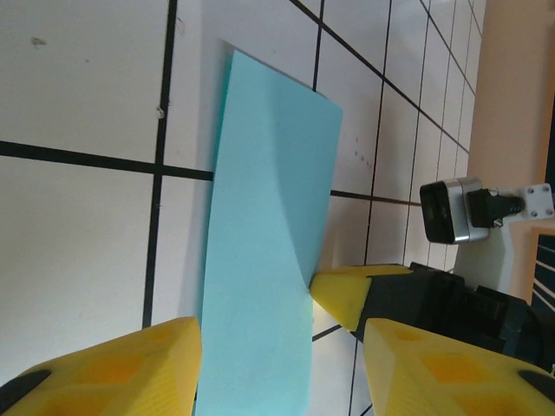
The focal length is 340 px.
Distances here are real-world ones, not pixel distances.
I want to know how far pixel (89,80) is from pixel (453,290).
0.203 meters.
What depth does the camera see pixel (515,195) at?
0.203 meters.
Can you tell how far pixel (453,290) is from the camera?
0.196 meters.
